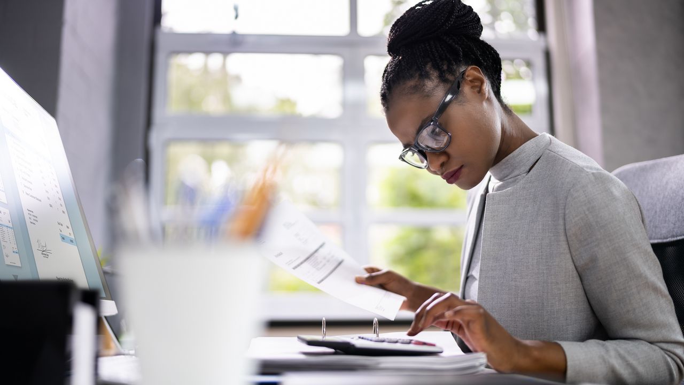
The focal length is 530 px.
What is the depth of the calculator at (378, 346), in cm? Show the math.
Endpoints: (301, 342), (442, 349)
Physical size ≈ 16.0 cm
Size in the image = √((442 - 301)² + (349 - 342)²) = 141 px
Depth = focal length · physical size / size in the image = 530 · 16.0 / 141 = 60.1 cm
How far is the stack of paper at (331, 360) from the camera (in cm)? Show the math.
Endpoints: (251, 357), (483, 354)
Physical size ≈ 23.5 cm
Size in the image = √((483 - 251)² + (357 - 354)²) = 232 px
Depth = focal length · physical size / size in the image = 530 · 23.5 / 232 = 53.7 cm
